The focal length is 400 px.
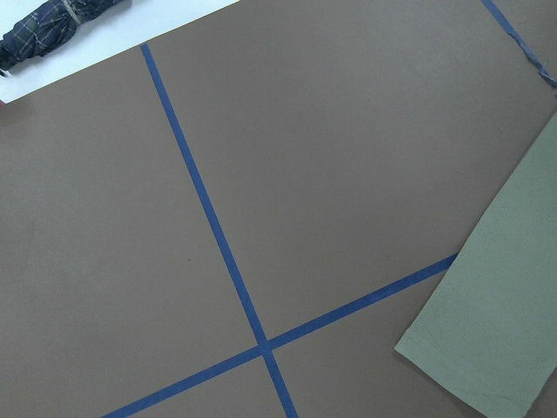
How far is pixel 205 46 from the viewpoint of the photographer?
503 mm

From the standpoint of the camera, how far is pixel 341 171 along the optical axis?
0.44 meters

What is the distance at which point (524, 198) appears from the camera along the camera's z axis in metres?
0.41

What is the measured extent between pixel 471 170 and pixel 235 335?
299 mm

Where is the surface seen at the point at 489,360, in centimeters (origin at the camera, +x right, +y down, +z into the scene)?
(19.6, 13.8, 37.6)

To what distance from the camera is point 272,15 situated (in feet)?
1.66

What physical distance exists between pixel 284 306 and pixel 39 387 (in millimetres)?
262

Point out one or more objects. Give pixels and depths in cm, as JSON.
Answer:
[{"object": "folded umbrella", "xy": [52, 30], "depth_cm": 61.8}]

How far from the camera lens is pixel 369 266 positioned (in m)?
0.41

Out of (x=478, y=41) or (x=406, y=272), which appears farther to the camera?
(x=478, y=41)

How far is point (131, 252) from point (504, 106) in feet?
1.44

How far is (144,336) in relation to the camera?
16.25 inches

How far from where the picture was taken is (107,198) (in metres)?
0.46

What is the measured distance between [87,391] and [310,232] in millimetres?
276

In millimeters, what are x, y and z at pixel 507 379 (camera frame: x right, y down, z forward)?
(210, 154, 369)

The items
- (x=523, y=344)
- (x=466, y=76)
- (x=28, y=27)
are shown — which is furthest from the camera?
(x=28, y=27)

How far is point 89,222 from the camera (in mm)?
453

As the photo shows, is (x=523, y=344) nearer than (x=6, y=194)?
Yes
